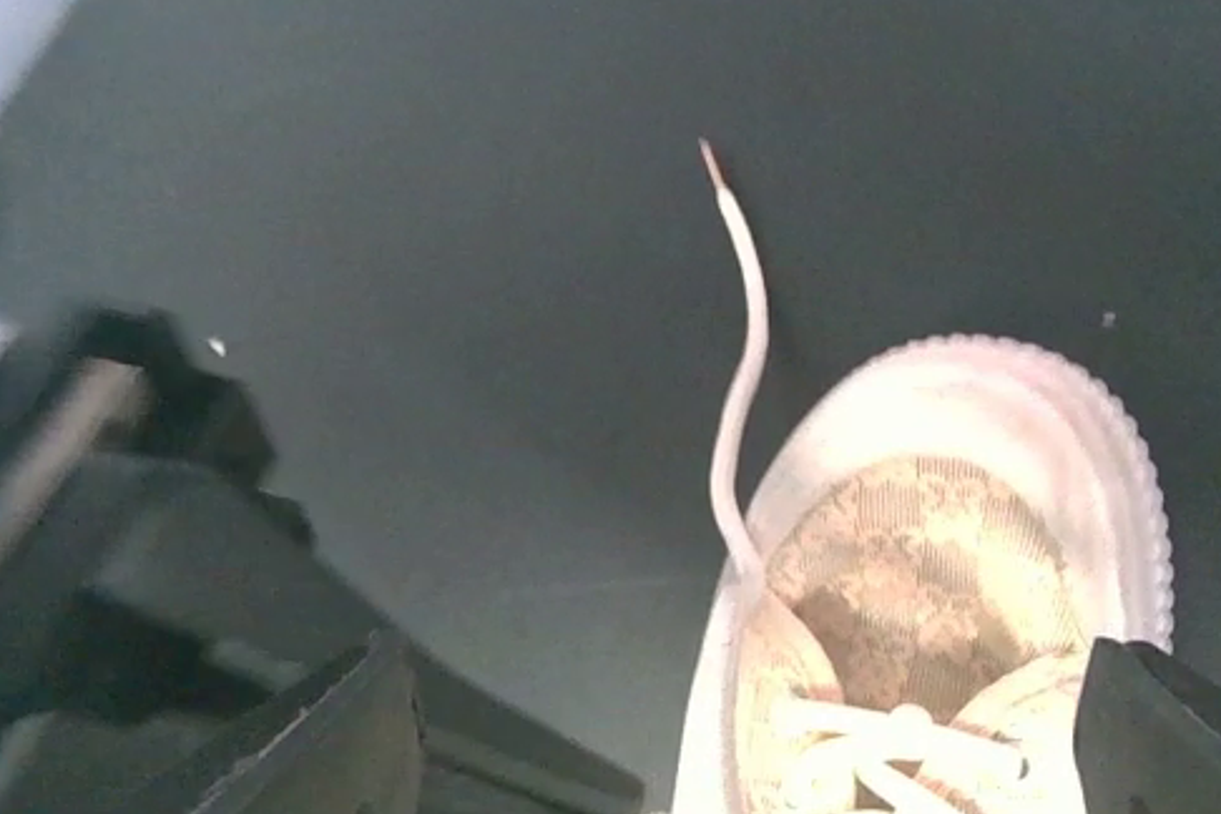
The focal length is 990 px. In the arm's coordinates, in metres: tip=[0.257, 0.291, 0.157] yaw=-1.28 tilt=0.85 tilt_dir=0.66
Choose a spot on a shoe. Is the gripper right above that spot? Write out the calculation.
Shoe: pixel (933, 574)
Going straight down, the gripper lands at: (958, 685)
Error right in the picture ≈ -0.004 m
Error up in the picture ≈ 0.022 m
Picture right, in the arm's axes = (cos(yaw), sin(yaw)) = (cos(-1.28), sin(-1.28)) = (0.287, -0.958)
Picture up, in the arm's axes = (-sin(yaw), cos(yaw)) = (0.958, 0.287)
Move = error right × picture right + error up × picture up = -0.004 × (0.287, -0.958) + 0.022 × (0.958, 0.287) = (0.020, 0.010) m
New position = tip + move = (0.257, 0.291) + (0.020, 0.010) = (0.277, 0.301) m
Length of the move = √(0.020² + 0.010²) = 0.022 m
Lined up (within 0.02 m)? 0.022 ≥ 0.02, so no
